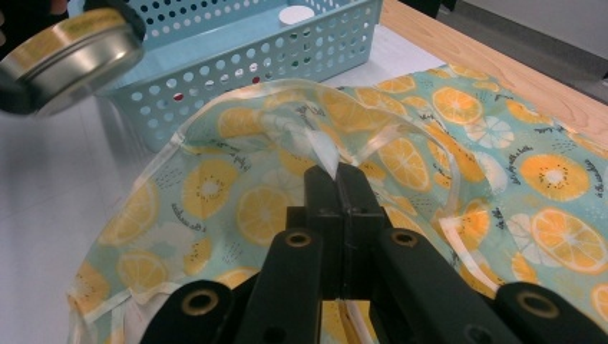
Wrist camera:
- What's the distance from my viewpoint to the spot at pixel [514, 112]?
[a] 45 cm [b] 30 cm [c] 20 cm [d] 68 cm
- b
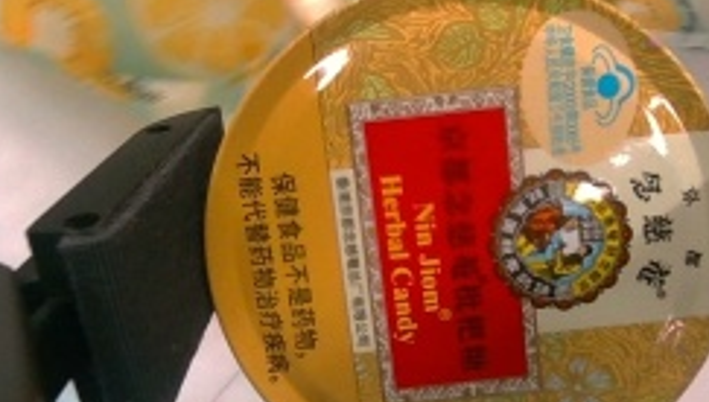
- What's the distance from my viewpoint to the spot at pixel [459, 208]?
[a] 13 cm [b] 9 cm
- b
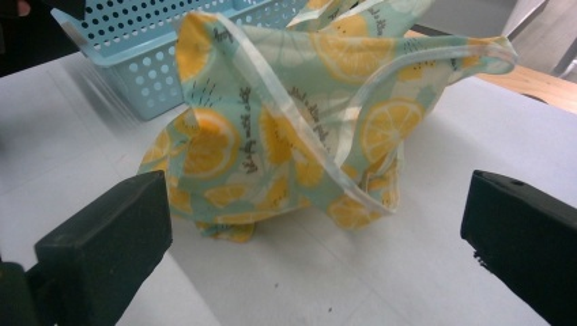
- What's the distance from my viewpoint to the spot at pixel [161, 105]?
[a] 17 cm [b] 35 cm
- b
